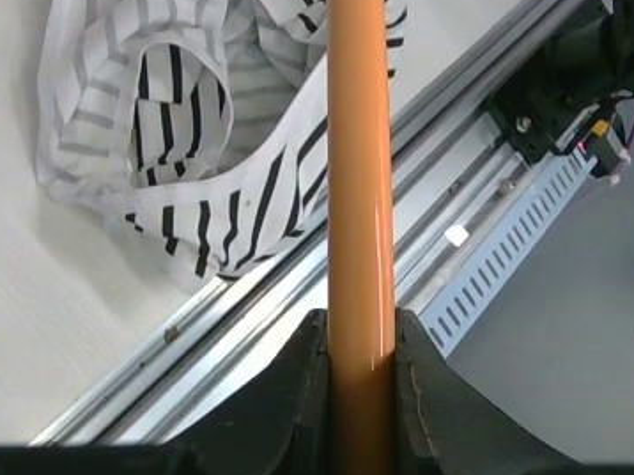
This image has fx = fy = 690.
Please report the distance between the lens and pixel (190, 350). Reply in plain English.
The camera is 408 mm from pixel (190, 350).
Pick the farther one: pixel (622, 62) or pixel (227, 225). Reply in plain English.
Looks like pixel (622, 62).
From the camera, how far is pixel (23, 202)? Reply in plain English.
Roughly 372 mm.
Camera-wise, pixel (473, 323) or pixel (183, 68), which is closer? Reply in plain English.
Pixel (183, 68) is closest.
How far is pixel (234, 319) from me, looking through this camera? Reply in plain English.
The depth is 423 mm.
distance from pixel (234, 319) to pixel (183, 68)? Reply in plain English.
About 150 mm, straight-line.
